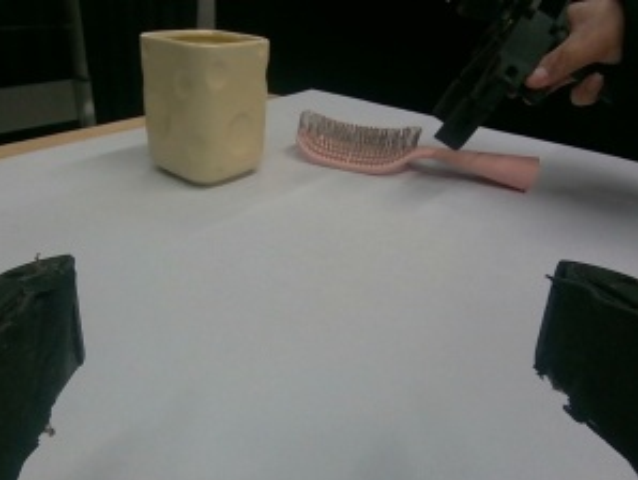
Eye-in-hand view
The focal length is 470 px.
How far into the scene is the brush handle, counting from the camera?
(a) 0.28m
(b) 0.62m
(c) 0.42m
(c) 0.42m
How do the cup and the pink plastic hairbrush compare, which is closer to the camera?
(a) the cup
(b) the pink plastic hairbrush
(a) the cup
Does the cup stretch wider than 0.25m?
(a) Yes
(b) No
(b) No
